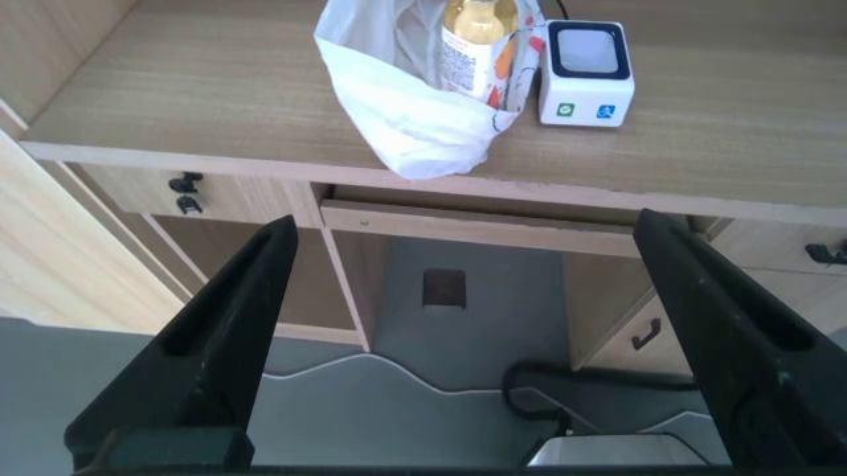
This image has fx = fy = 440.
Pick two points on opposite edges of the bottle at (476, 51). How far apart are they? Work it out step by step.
Physical span ~ 6.8 cm
Opposite edges: (442, 50), (514, 54)
Span in pixels = sqrt((514 - 442)**2 + (54 - 50)**2) = 72 px
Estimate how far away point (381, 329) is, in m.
1.104
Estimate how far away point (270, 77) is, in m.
0.541
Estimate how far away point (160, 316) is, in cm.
92.1
